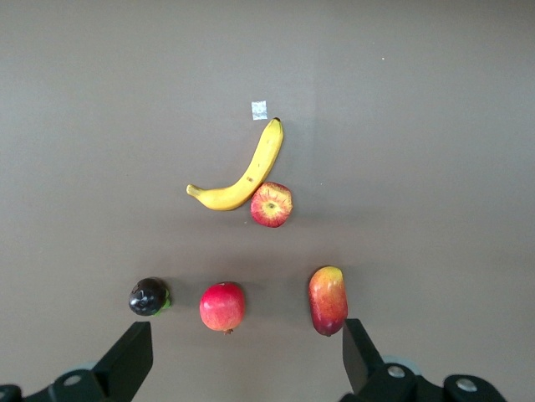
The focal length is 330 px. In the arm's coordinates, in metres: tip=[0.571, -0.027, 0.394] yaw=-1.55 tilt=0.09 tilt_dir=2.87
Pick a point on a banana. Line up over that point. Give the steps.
Banana: at (226, 198)
Going straight down, the gripper lands at: (269, 206)
Offset right in the picture ~ -0.071 m
Offset up in the picture ~ 0.009 m
Picture right, in the arm's axes = (cos(yaw), sin(yaw)) = (cos(-1.55), sin(-1.55)) = (0.021, -1.000)
Picture up, in the arm's axes = (-sin(yaw), cos(yaw)) = (1.000, 0.021)
Move = offset right * picture right + offset up * picture up = -0.071 * (0.021, -1.000) + 0.009 * (1.000, 0.021) = (0.008, 0.071) m
Target = tip + move = (0.571, -0.027) + (0.008, 0.071) = (0.579, 0.044) m
Distance to move = sqrt(0.008**2 + 0.071**2) = 0.071 m
Lined up to begin with (within 0.02 m)? 0.071 >= 0.02, so no
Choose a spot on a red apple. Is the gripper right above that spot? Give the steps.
Red apple: at (272, 205)
Going straight down, the gripper lands at: (269, 206)
Offset right in the picture ~ 0.005 m
Offset up in the picture ~ 0.003 m
Picture right, in the arm's axes = (cos(yaw), sin(yaw)) = (cos(-1.55), sin(-1.55)) = (0.021, -1.000)
Picture up, in the arm's axes = (-sin(yaw), cos(yaw)) = (1.000, 0.021)
Move = offset right * picture right + offset up * picture up = 0.005 * (0.021, -1.000) + 0.003 * (1.000, 0.021) = (0.003, -0.005) m
Target = tip + move = (0.571, -0.027) + (0.003, -0.005) = (0.574, -0.032) m
Distance to move = sqrt(0.003**2 + (-0.005)**2) = 0.006 m
Lined up (within 0.02 m)? 0.006 < 0.02, so yes
